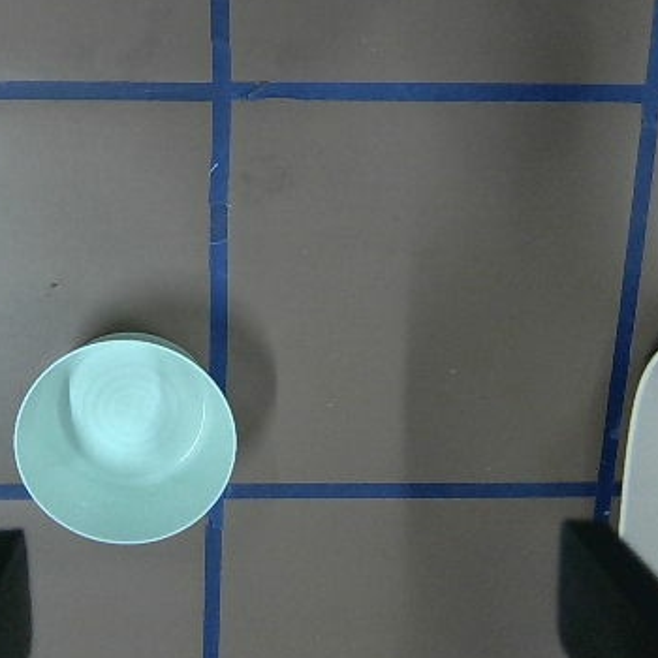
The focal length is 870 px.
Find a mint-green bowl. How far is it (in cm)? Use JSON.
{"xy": [126, 431], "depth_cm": 51.9}
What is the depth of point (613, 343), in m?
0.52
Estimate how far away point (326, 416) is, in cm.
52.2
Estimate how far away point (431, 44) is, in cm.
47.4
